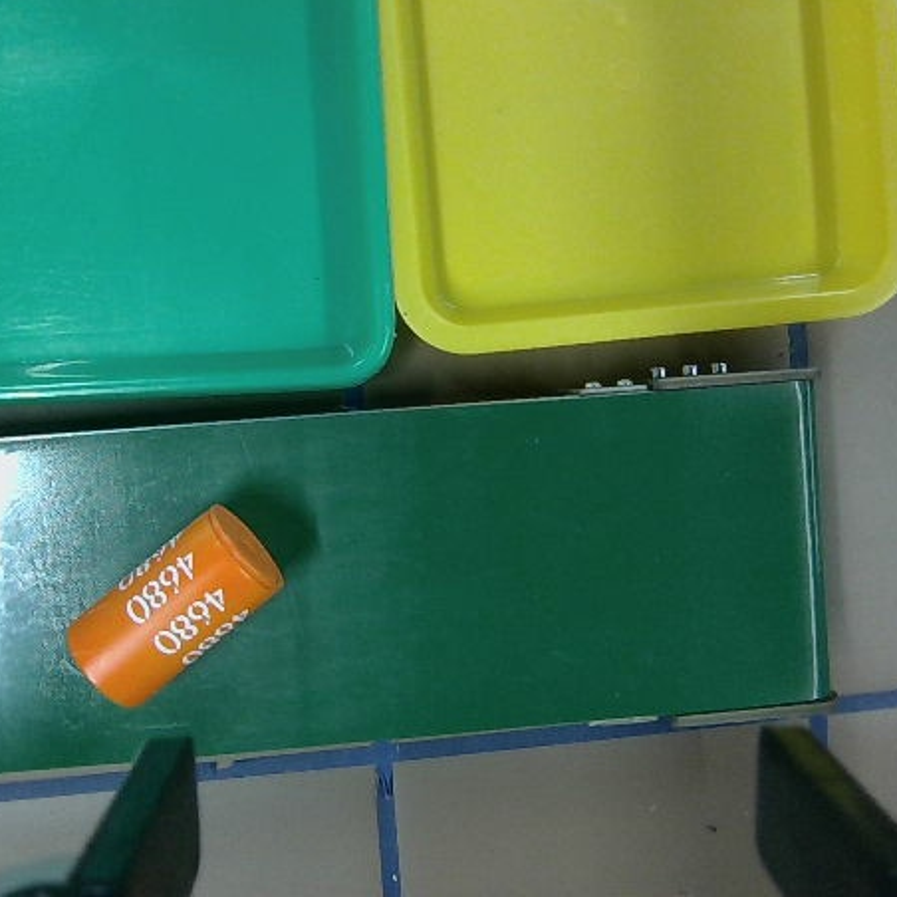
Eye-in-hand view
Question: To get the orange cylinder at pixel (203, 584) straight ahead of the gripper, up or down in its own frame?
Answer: Go down.

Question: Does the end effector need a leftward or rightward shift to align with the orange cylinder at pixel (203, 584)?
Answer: Left, judging by the image.

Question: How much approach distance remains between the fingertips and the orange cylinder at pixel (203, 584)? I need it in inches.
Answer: Roughly 8.5in ahead of the tips.

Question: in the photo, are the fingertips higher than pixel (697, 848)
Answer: Yes.

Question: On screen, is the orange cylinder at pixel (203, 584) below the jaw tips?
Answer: No.

